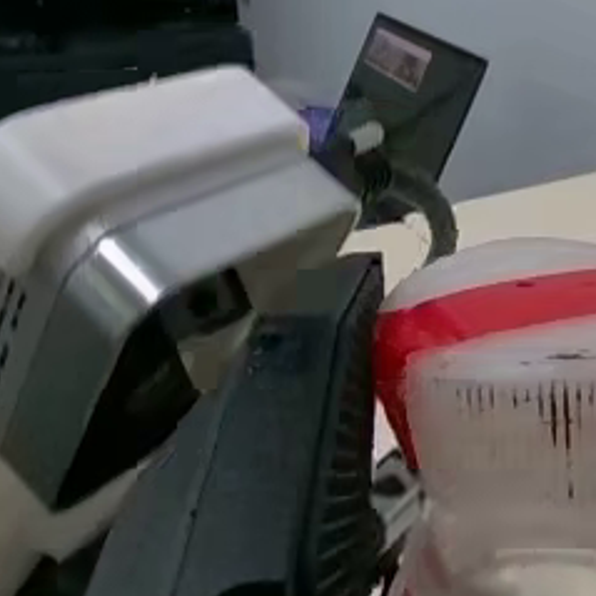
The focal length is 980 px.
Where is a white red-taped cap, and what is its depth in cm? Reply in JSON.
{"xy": [547, 370], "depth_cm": 8.2}
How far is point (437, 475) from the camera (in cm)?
9.6
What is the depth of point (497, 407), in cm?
8.3
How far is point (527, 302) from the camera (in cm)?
9.0
